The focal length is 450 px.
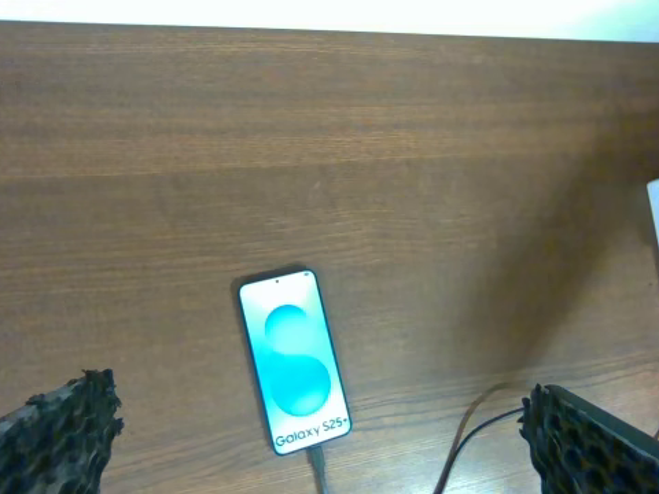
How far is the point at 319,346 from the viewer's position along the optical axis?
1.367ft

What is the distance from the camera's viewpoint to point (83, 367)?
373mm

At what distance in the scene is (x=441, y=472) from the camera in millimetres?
438

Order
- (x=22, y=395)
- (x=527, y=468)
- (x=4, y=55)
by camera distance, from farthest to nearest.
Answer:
(x=527, y=468), (x=4, y=55), (x=22, y=395)

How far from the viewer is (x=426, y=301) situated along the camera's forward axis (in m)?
0.46

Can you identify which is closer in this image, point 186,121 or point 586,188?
point 186,121

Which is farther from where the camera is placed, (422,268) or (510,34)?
(510,34)

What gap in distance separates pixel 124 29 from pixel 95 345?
11.64 inches

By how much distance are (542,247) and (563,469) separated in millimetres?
471

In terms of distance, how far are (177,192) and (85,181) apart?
79mm

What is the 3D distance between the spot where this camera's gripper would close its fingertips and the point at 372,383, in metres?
0.35

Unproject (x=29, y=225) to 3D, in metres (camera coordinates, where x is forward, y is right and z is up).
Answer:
(0.378, -0.257, 0.018)

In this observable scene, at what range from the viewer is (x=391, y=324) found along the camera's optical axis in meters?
0.45

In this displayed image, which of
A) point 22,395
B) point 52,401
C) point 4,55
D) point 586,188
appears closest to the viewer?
point 52,401

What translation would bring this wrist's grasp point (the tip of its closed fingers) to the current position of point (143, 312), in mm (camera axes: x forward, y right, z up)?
(296, -162, -23)

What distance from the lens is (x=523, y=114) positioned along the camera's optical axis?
1.741ft

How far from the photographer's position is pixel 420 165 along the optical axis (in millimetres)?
484

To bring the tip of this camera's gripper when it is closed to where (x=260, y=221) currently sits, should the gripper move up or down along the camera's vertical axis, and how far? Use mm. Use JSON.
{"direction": "up", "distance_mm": 58}

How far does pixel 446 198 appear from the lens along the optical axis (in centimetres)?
48.6

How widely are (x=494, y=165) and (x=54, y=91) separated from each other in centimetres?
45.4

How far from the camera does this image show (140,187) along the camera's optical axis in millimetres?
406

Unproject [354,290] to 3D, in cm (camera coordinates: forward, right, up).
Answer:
(44.4, 2.5, -4.3)

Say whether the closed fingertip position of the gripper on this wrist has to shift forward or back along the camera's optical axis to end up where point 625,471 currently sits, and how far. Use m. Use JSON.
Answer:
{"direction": "back", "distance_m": 0.028}

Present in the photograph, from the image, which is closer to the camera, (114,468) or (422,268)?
(114,468)

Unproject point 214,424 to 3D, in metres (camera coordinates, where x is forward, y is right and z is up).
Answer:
(0.392, -0.101, -0.157)

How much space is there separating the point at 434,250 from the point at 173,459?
317 millimetres

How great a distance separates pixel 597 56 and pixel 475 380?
0.45 metres
